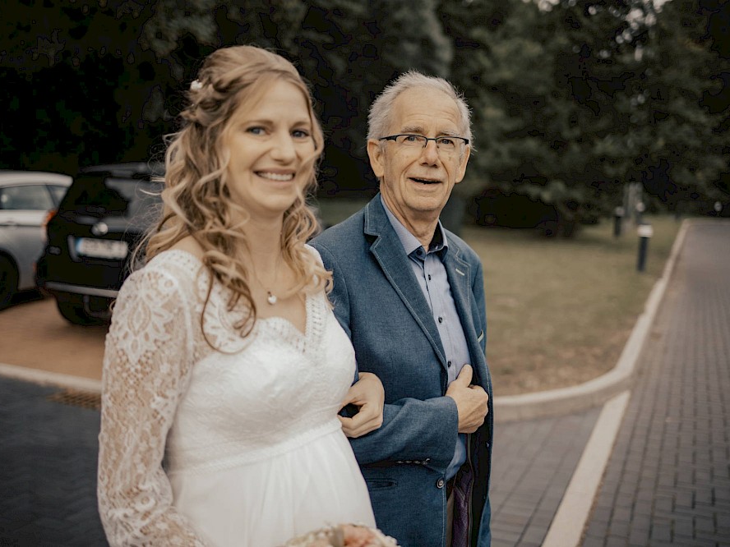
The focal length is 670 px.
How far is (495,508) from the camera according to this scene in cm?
460

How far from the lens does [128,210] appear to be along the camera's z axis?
784 centimetres

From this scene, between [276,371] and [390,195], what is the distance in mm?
1056

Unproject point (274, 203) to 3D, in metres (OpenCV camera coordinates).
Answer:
(-0.22, -0.17, 1.60)

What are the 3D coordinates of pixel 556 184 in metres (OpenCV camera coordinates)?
(6.95, -3.23, 24.14)

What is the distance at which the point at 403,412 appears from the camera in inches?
80.7

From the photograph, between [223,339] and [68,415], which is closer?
[223,339]

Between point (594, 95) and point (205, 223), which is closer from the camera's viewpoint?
point (205, 223)

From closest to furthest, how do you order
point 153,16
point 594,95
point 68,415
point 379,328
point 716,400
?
1. point 379,328
2. point 68,415
3. point 716,400
4. point 153,16
5. point 594,95

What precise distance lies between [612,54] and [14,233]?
9.33m

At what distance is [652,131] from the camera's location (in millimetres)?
23251

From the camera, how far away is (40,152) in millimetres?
14968

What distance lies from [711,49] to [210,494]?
460 centimetres

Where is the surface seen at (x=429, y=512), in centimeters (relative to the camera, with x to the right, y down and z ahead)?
(21, 79, 220)

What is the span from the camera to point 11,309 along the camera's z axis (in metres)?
9.54

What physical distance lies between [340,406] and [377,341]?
350mm

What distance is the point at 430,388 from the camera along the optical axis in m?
2.19

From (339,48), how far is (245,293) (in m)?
18.7

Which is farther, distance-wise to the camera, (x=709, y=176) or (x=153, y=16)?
(x=709, y=176)

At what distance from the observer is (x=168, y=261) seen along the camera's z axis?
4.83 ft

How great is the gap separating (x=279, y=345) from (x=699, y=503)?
433cm

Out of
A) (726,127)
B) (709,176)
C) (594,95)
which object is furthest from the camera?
(709,176)

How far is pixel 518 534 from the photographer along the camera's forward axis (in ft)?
14.0
